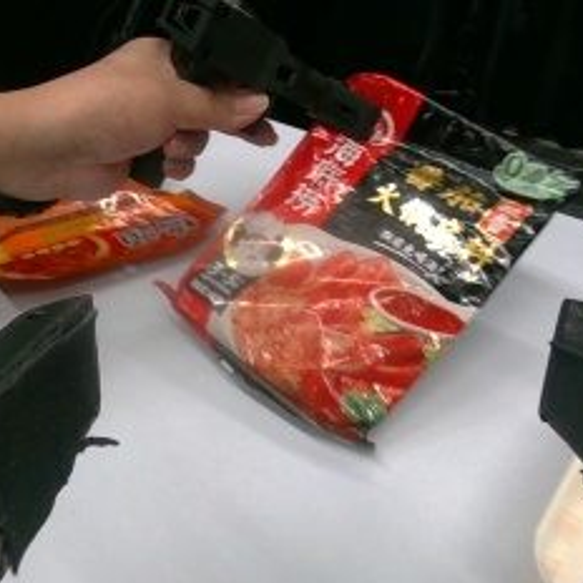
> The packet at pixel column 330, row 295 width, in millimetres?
199 millimetres
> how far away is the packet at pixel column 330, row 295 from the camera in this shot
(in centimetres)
30.8 centimetres
